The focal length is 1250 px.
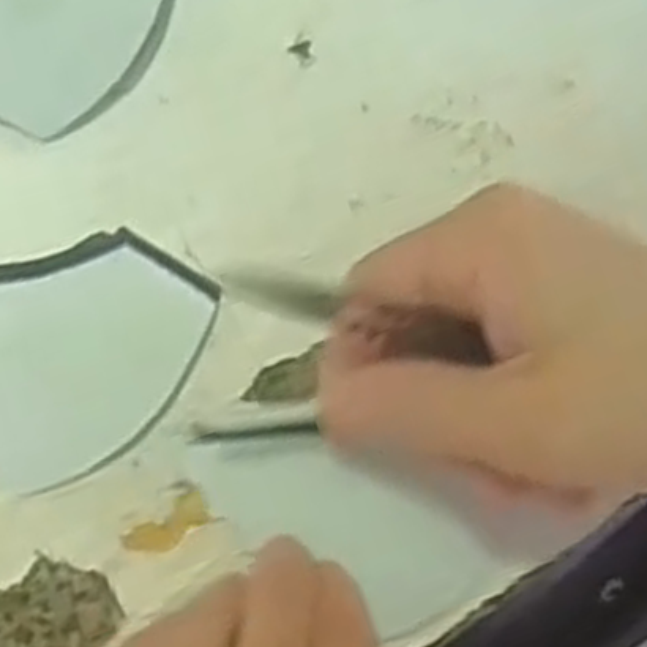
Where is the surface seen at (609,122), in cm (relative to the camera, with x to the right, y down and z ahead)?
(8.4, -5.9, 37.0)

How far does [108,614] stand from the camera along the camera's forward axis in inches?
12.93

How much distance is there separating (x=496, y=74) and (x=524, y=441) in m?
0.13

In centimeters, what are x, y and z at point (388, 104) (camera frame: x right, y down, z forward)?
(1.9, -6.3, 35.9)

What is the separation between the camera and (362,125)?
14.01 inches

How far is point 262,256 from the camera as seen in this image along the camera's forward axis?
0.35 metres

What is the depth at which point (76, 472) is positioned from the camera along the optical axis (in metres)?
0.33

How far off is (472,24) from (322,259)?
3.44 inches

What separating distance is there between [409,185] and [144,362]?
0.09 metres

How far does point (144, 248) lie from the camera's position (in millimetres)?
342

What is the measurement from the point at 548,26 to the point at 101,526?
0.19 metres

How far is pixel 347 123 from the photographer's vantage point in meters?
0.35

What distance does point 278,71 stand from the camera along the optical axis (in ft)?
1.17

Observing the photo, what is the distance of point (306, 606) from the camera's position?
31.3 cm

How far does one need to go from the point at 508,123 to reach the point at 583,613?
204mm

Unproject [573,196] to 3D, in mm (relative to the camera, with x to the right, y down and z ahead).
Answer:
(71, -37, 362)

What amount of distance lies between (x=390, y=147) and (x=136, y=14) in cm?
8.2

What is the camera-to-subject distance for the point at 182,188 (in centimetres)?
34.7
